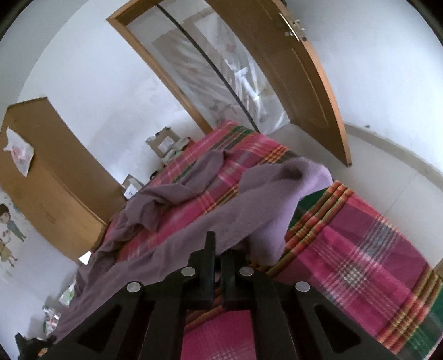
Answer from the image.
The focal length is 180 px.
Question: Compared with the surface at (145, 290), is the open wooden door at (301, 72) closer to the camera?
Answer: no

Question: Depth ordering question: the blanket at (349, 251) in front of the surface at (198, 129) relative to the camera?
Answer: yes

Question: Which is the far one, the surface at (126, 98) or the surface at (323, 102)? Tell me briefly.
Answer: The surface at (126, 98).

